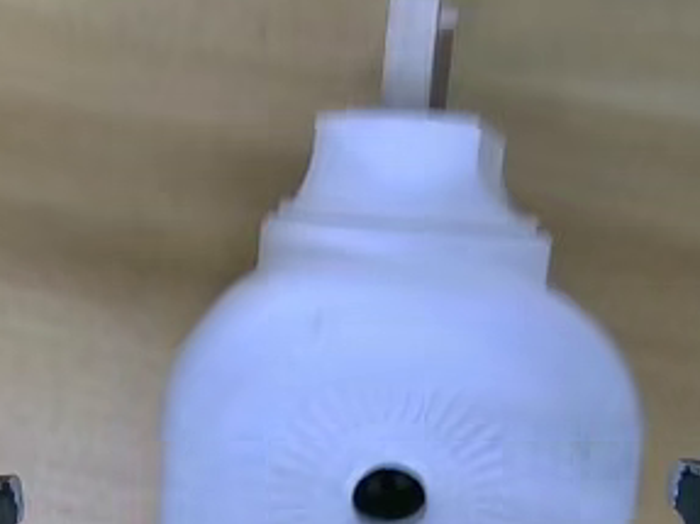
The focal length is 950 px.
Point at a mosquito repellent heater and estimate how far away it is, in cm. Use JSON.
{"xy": [393, 522], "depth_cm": 10.1}
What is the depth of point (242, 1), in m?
0.133
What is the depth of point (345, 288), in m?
0.098
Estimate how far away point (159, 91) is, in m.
0.137
